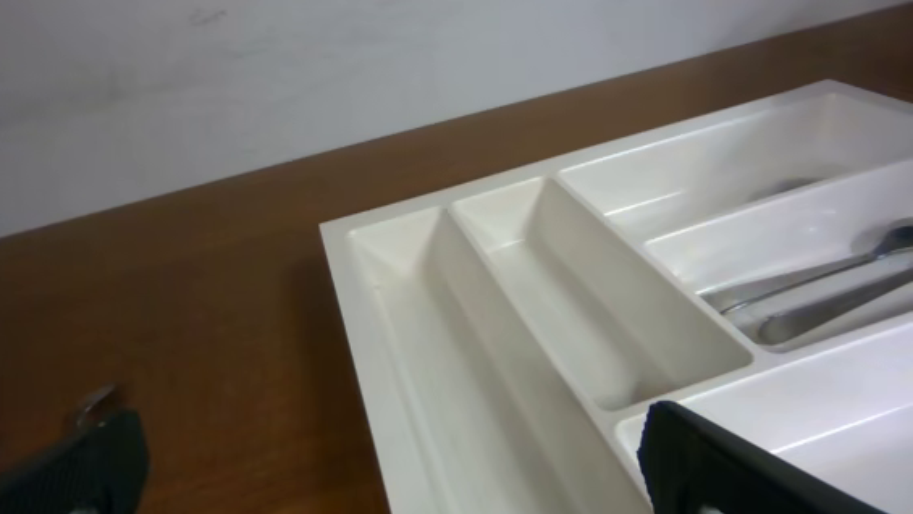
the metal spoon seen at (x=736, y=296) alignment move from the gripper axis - right by 206 millimeters and down by 94 millimeters
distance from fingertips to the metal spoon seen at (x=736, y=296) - 303 millimeters
